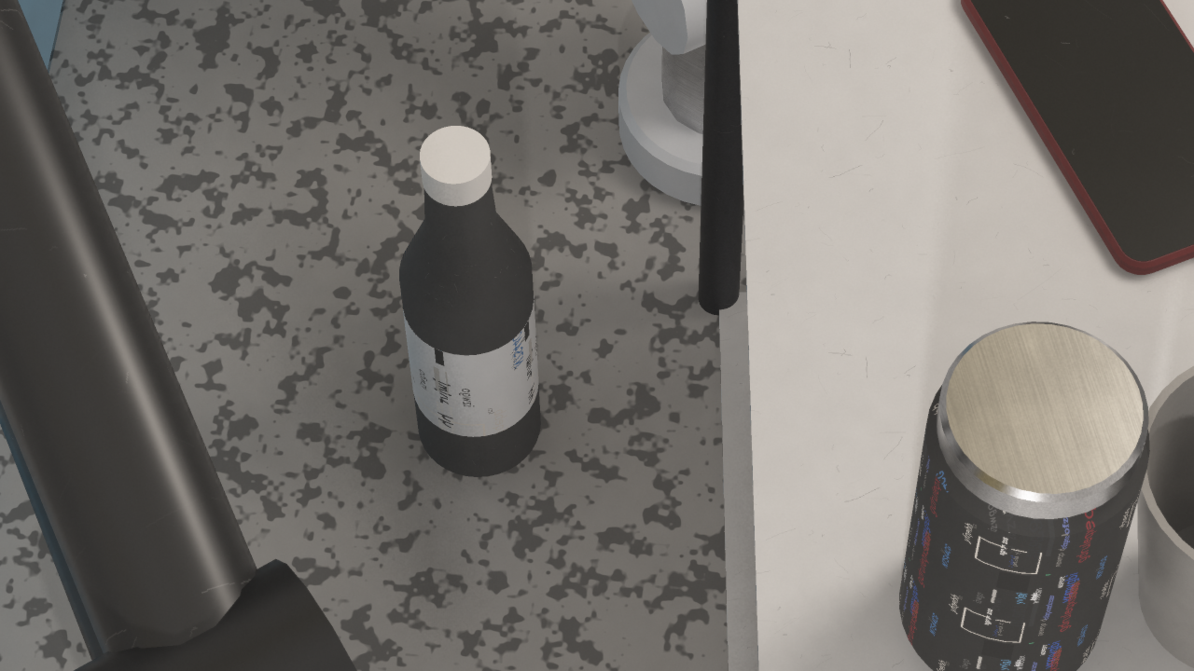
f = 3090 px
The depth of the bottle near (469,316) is 54.0 inches.
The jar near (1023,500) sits 37.9 inches from the camera.
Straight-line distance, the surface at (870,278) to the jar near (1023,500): 9.0 inches.
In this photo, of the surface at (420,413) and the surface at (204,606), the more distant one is the surface at (420,413).
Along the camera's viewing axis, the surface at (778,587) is 43.6 inches out.
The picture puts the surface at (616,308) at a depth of 60.7 inches.
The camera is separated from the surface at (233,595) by 32.9 inches.
